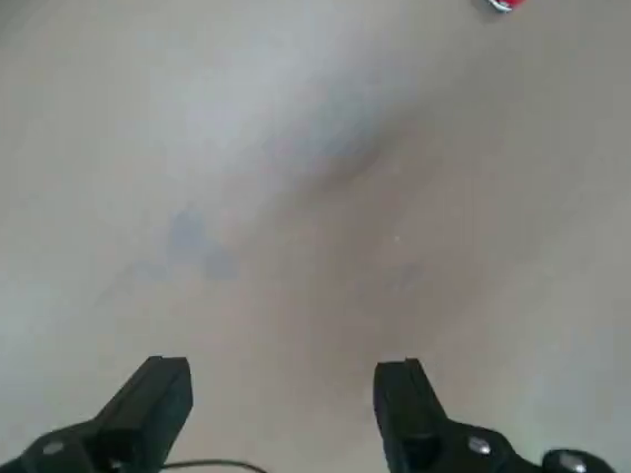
the surface at [327, 381] observed depth: 21.3 inches
farther from viewpoint the surface at [366, 61] vs the surface at [342, 351]: the surface at [342, 351]
the surface at [360, 319]/the surface at [65, 67] farther from lens: the surface at [360, 319]
the surface at [232, 137] camera distance: 17.8 inches
